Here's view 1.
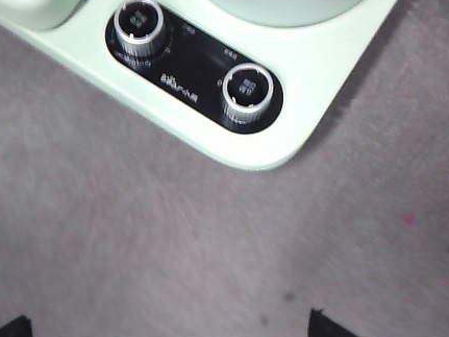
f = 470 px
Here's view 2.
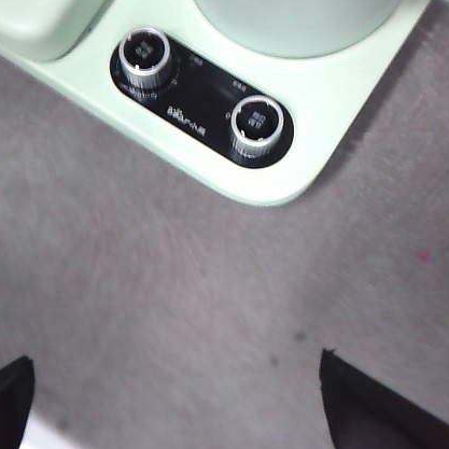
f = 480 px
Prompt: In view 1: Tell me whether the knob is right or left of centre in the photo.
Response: left

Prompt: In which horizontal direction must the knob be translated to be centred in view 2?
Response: right

